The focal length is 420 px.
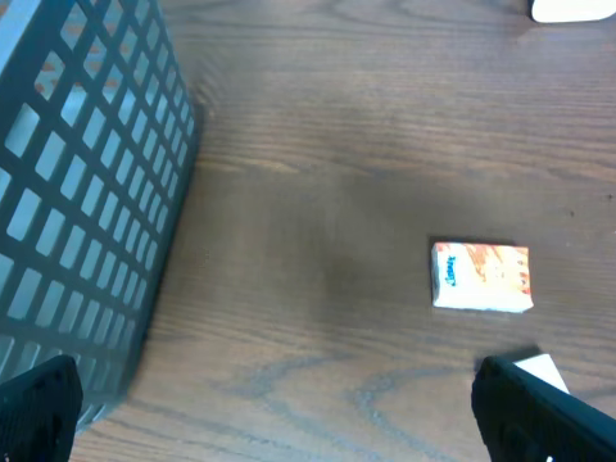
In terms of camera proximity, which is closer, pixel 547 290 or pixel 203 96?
pixel 547 290

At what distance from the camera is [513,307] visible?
0.349 metres

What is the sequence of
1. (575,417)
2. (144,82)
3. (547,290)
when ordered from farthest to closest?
(547,290), (144,82), (575,417)

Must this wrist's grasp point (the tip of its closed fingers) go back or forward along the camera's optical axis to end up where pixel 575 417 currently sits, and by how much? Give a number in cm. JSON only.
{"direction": "back", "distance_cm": 2.5}

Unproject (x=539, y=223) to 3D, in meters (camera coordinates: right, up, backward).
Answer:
(0.209, 0.006, -0.395)

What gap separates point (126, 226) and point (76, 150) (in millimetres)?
83

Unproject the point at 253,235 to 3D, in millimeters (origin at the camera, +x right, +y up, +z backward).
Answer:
(-56, -5, -416)

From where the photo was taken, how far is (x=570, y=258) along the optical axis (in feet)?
1.246

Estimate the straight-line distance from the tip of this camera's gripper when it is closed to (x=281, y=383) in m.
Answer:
0.281

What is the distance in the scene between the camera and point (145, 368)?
14.64 inches

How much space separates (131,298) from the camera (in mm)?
329

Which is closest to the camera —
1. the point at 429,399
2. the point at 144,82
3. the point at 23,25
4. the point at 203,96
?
the point at 23,25

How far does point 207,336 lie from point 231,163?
188mm

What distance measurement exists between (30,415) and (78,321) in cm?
20.8

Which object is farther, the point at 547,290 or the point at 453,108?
the point at 453,108

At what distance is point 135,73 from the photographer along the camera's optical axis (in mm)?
291

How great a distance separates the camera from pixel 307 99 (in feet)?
1.574

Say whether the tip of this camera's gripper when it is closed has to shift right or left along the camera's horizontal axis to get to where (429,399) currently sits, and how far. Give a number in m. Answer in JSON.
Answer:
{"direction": "right", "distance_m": 0.106}

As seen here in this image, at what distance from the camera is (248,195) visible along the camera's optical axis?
436mm

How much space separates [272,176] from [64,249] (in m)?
0.243

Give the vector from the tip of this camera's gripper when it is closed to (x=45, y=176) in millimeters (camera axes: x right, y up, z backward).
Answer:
(-133, 63, -118)

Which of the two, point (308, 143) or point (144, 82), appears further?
point (308, 143)

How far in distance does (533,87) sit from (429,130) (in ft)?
0.394

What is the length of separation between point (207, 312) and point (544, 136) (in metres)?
0.374

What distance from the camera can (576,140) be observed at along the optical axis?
1.400 feet

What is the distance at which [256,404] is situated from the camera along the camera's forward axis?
35.2cm

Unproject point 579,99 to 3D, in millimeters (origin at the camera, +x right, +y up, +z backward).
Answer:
(275, 134, -446)
